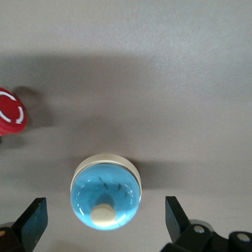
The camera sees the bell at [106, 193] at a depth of 155 mm.
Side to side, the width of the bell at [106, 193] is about 58 mm.
